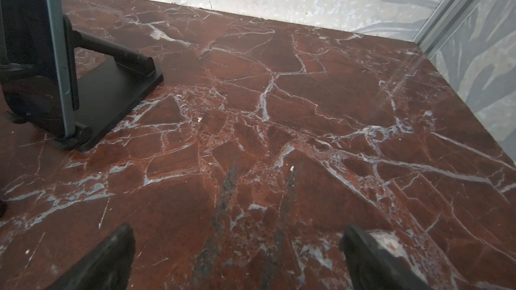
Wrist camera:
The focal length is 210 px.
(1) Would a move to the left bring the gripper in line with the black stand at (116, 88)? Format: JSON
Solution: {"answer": true}
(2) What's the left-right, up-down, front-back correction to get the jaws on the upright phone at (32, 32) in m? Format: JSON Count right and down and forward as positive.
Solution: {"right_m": -0.129, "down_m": -0.071, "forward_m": 0.083}
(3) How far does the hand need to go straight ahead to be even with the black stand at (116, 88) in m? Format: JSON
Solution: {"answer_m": 0.153}
